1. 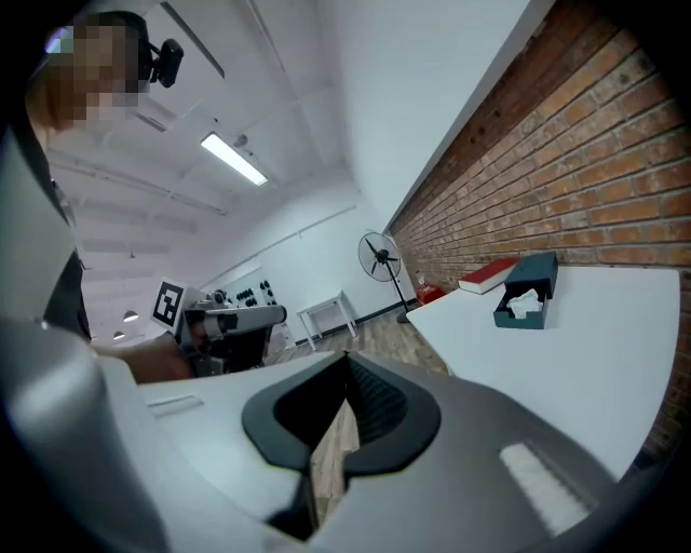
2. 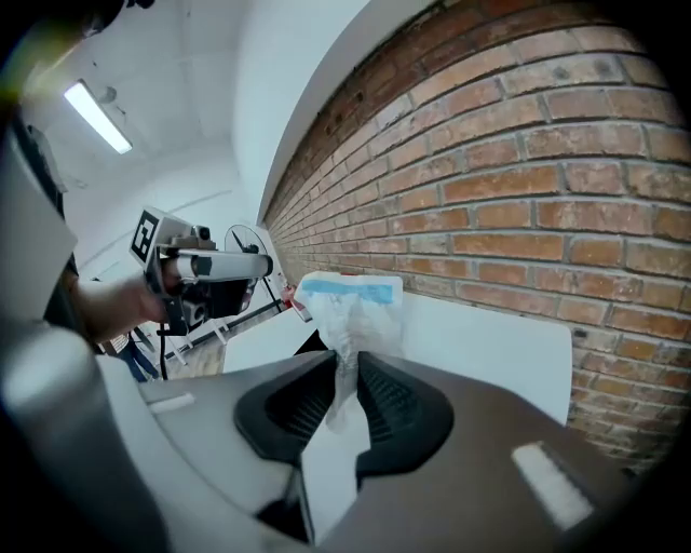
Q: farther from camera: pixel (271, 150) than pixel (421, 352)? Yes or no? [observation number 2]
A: yes
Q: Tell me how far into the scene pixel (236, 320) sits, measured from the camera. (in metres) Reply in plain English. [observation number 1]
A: The z-distance from the camera to pixel (236, 320) is 0.18m.
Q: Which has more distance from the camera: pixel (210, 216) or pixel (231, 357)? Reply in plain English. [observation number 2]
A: Of the pair pixel (231, 357) and pixel (210, 216), the one farther out is pixel (210, 216).
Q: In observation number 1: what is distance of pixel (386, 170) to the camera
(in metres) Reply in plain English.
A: Pixel (386, 170) appears at a camera distance of 1.36m.
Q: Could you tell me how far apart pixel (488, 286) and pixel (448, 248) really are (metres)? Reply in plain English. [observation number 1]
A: Measured in 3D, the distance from pixel (488, 286) to pixel (448, 248) is 0.76m.
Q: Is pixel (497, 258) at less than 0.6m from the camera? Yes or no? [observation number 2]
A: yes
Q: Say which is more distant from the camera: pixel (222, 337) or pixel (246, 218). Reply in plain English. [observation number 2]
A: Given pixel (222, 337) and pixel (246, 218), the farther one from the lens is pixel (246, 218).
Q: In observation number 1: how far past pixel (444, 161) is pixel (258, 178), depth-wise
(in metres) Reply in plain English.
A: The depth of pixel (258, 178) exceeds that of pixel (444, 161) by 1.35m.
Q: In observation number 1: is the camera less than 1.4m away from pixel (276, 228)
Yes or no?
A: no
